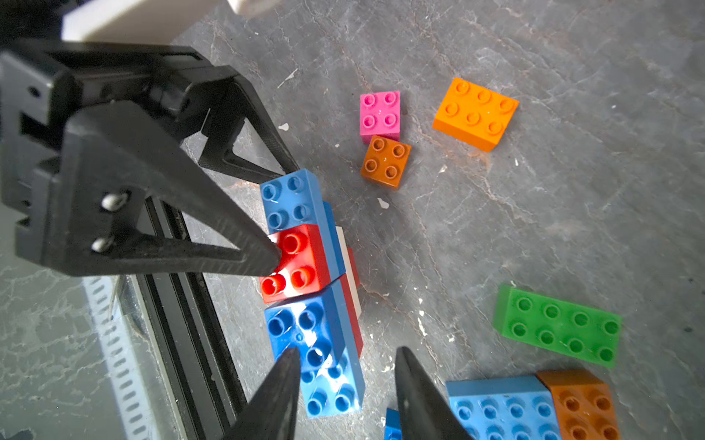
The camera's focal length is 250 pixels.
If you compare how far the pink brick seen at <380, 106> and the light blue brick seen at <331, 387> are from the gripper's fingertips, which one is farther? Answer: pink brick
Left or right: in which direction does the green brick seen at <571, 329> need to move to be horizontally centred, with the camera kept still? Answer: left
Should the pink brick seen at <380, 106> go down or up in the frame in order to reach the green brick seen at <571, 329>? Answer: down
